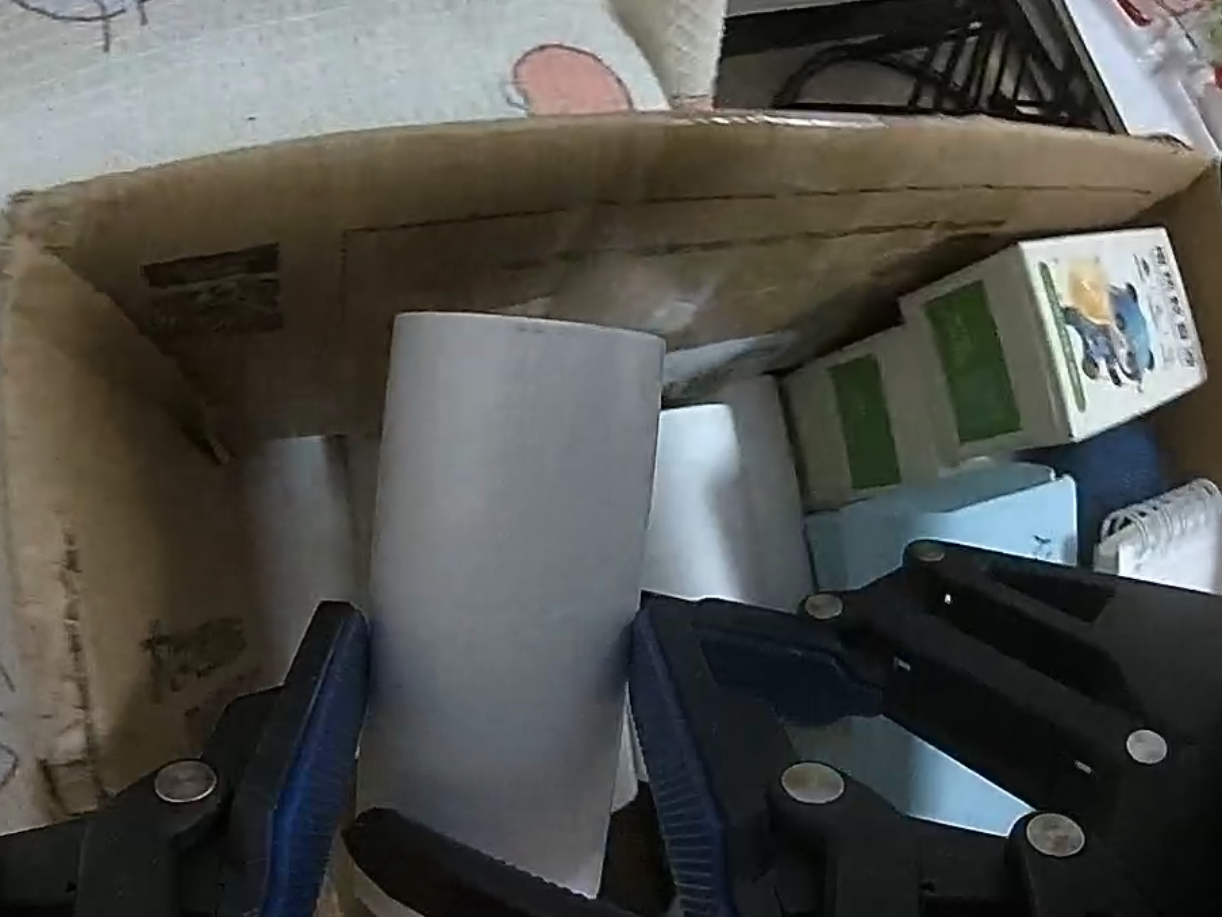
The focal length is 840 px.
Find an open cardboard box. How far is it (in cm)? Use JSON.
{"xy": [80, 460], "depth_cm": 9.1}
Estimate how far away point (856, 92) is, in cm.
81.8
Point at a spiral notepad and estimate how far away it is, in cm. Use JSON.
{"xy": [1171, 533], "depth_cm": 15.6}
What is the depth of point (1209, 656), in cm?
10.4
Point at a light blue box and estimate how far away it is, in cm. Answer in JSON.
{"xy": [952, 506], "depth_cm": 15.7}
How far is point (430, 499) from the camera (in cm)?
11.3
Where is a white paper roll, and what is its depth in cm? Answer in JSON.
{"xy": [512, 570], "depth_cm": 11.2}
